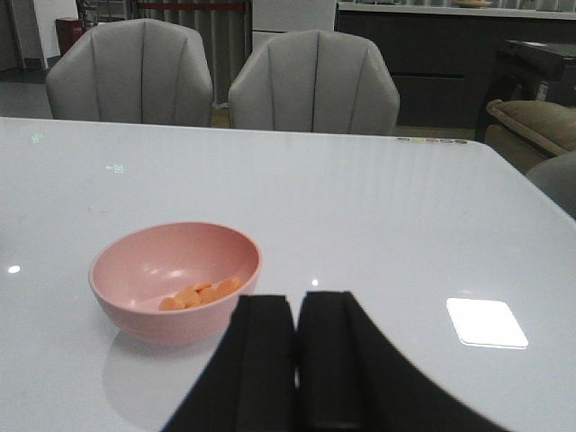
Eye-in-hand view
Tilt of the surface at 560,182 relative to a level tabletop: 54 degrees
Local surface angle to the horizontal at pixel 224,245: 52 degrees
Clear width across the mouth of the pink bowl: 13.2 cm
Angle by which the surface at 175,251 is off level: 28 degrees
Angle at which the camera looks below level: 27 degrees
